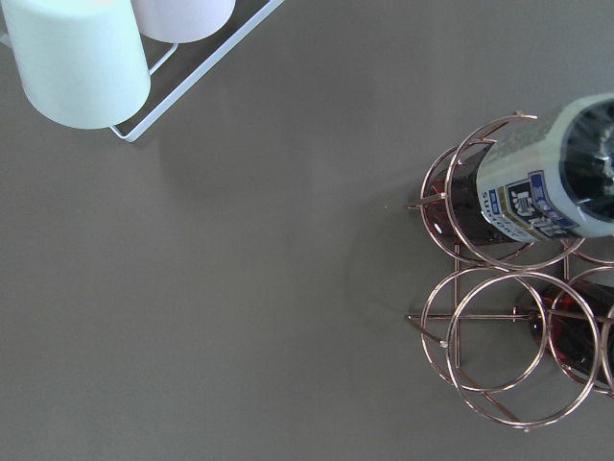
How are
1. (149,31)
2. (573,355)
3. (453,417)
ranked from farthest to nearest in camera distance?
(453,417) > (573,355) > (149,31)

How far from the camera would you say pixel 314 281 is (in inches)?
14.43

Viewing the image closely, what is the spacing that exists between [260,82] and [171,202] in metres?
0.123

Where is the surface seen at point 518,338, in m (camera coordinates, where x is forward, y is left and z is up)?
(0.363, -0.172, -0.086)

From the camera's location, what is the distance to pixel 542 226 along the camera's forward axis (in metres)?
0.215

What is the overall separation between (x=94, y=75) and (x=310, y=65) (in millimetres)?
178

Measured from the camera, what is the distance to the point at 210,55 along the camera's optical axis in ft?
1.199

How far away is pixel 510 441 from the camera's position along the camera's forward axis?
36.2 cm

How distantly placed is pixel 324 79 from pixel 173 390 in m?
0.285

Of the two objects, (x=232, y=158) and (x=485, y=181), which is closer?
(x=485, y=181)

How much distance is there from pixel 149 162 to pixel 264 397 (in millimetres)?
215

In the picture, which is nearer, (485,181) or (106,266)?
(485,181)

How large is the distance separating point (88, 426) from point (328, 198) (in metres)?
0.273

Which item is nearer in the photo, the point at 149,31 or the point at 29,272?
the point at 149,31

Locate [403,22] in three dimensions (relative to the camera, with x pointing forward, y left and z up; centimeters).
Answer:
(36.8, -7.9, 17.3)

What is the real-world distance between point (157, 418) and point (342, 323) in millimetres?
170

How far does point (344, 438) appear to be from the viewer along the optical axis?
36.4 cm

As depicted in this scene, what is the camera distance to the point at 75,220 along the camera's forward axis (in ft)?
1.211

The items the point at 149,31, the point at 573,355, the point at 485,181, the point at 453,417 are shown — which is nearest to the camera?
the point at 485,181

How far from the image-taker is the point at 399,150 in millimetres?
367

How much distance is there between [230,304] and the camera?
1.205ft

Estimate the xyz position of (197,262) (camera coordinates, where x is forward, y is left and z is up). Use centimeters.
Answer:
(36.8, 9.1, -2.4)

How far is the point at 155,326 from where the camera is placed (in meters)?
0.367
